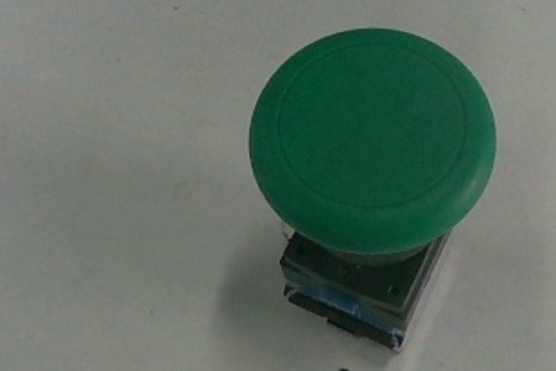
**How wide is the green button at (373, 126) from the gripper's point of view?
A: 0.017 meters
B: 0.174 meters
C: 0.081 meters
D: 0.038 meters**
D

